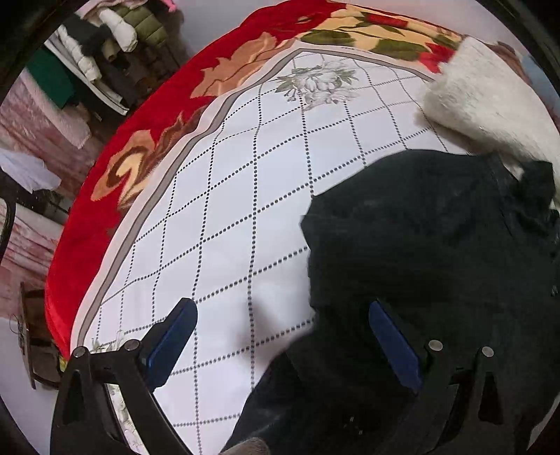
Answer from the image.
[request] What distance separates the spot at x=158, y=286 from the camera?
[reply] Looks like 195 millimeters.
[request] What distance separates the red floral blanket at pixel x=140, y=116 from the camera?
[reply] Looks like 316 millimeters.
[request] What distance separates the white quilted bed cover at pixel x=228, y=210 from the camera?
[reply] Looks like 206 millimeters.
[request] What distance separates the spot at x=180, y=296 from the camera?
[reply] Looks like 186 millimeters.
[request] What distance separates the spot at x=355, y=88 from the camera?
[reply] Looks like 234 millimeters.
